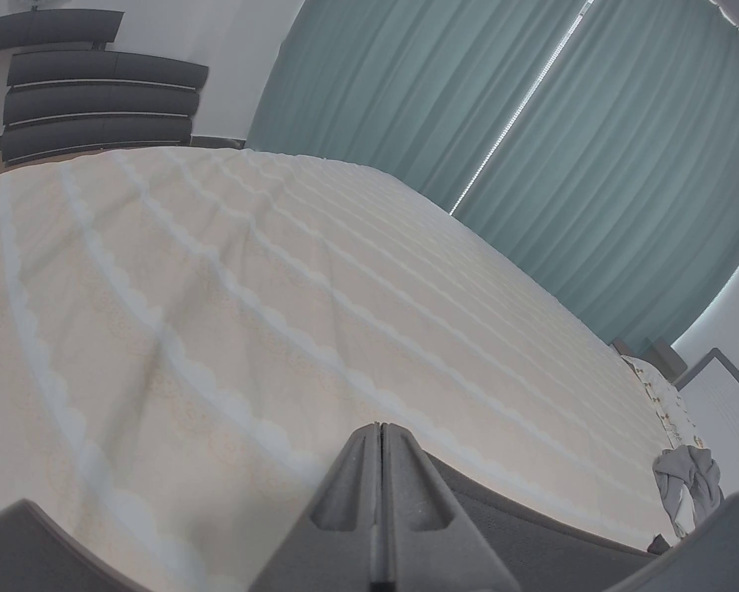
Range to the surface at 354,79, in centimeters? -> 133.0cm
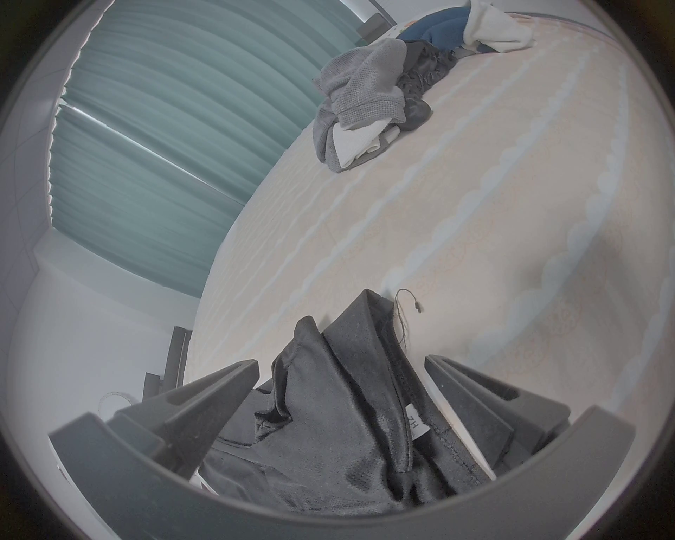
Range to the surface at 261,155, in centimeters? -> 118.6cm
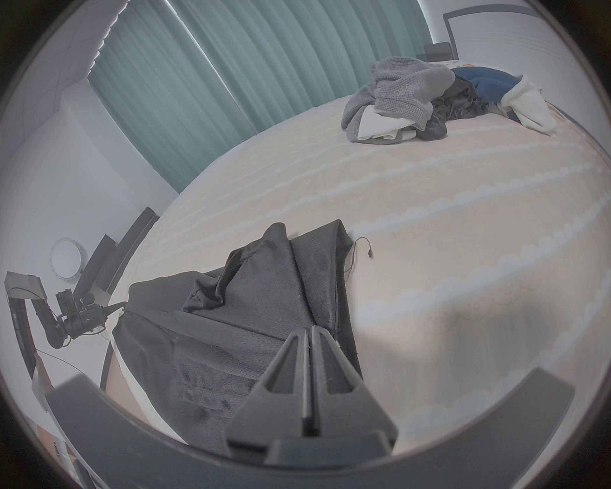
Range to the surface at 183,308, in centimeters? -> 16.6cm
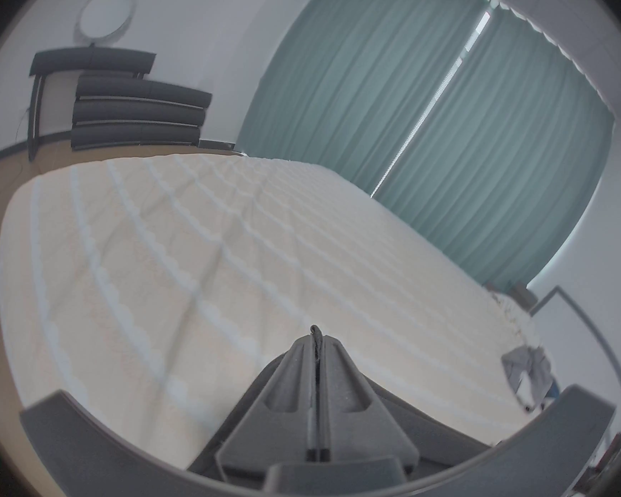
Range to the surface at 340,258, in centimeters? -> 38.1cm
